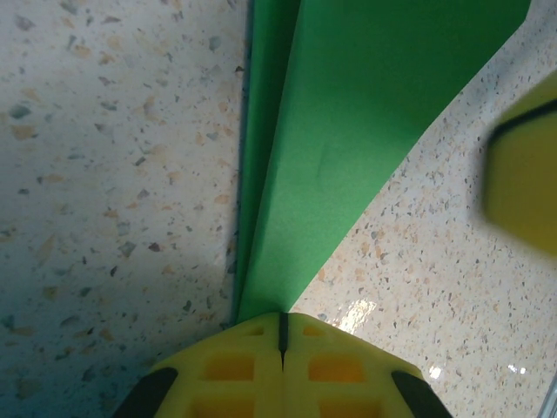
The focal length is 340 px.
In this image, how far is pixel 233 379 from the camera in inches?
2.84

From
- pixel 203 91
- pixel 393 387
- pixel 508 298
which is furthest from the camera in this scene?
pixel 508 298

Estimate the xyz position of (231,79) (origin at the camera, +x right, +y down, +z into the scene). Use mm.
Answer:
(-12, -31, 82)

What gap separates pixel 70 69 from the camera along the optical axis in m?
0.06

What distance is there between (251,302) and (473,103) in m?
0.13

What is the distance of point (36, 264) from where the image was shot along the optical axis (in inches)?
2.48

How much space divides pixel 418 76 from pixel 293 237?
0.05 metres

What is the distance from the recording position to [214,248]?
83 mm

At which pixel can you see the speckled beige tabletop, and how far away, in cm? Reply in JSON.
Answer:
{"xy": [104, 174], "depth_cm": 6.8}

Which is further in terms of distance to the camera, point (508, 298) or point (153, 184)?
point (508, 298)

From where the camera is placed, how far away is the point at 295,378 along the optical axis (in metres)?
0.06

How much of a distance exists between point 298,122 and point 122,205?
4.3cm

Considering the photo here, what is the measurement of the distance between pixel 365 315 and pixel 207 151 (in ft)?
0.26

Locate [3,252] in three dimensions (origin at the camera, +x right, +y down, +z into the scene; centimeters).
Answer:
(-4.9, 0.8, 6.0)

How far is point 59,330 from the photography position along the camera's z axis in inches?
2.59

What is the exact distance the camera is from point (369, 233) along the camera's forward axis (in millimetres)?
114

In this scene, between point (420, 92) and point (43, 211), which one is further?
point (420, 92)

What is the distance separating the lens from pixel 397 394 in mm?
56
